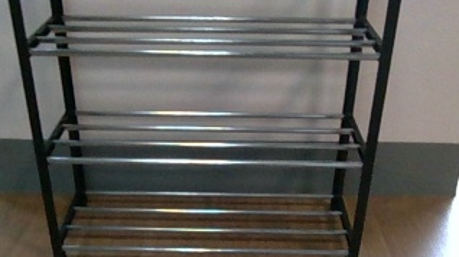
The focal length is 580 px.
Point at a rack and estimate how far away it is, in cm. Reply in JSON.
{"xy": [106, 223], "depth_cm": 103.1}
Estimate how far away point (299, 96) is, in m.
1.026
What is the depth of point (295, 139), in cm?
113.3
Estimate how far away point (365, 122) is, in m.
1.048
